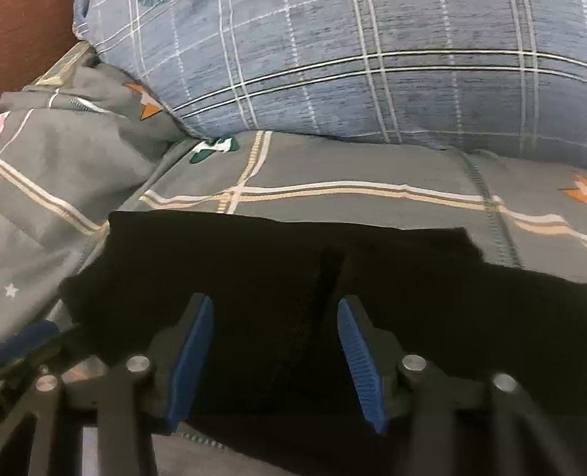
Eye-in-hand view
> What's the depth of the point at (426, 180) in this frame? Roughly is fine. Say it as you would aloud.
Twenty-six centimetres.
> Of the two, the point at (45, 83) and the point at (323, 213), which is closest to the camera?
The point at (323, 213).
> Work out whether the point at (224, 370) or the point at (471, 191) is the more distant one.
The point at (471, 191).
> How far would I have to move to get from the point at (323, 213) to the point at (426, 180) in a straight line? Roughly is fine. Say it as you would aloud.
Ten centimetres.
